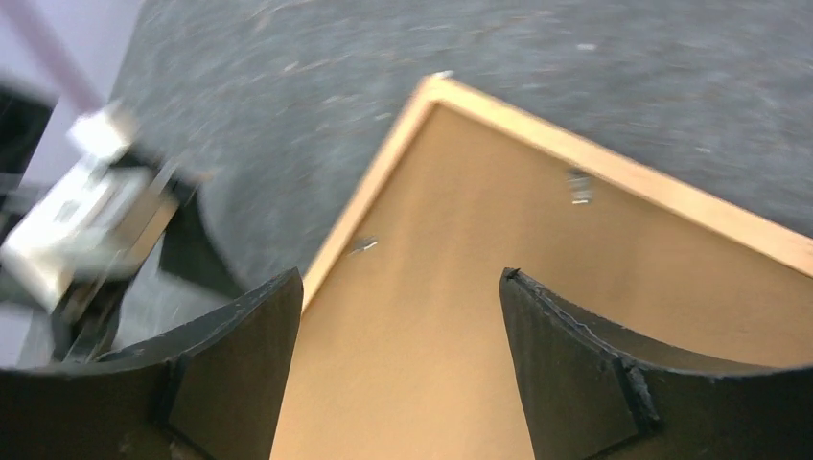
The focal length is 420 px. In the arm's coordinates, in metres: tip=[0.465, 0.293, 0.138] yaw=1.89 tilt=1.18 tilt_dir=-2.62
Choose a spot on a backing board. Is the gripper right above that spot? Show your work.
Backing board: pixel (460, 287)
Where the gripper would land: (487, 301)
Offset right in the picture ≈ -0.017 m
Offset up in the picture ≈ 0.009 m
Picture right, in the arm's axes = (cos(yaw), sin(yaw)) = (cos(1.89), sin(1.89)) = (-0.314, 0.949)
Picture up, in the arm's axes = (-sin(yaw), cos(yaw)) = (-0.949, -0.314)
Move = offset right × picture right + offset up × picture up = -0.017 × (-0.314, 0.949) + 0.009 × (-0.949, -0.314) = (-0.003, -0.019) m
Target = tip + move = (0.465, 0.293) + (-0.003, -0.019) = (0.462, 0.274) m
Distance to move = √((-0.003)² + (-0.019)²) = 0.019 m
Lined up (within 0.02 m)? 0.019 < 0.02, so yes
